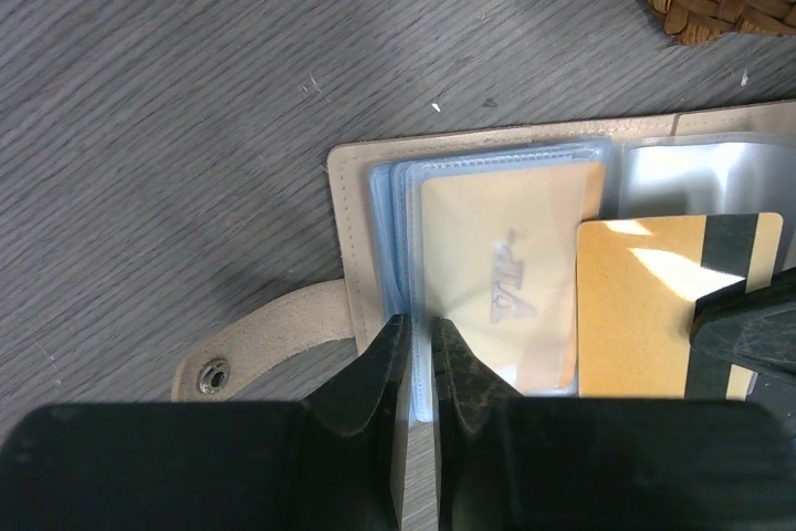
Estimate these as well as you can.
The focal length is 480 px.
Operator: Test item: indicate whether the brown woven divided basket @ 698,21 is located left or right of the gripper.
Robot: Right.
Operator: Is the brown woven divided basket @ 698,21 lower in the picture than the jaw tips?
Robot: No.
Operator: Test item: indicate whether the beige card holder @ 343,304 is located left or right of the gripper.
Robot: Left.
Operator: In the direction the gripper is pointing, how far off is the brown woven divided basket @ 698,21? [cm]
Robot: 4.6 centimetres.
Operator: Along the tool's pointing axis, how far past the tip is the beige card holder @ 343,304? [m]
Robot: 0.006 metres.
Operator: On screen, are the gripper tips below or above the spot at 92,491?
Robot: Above.
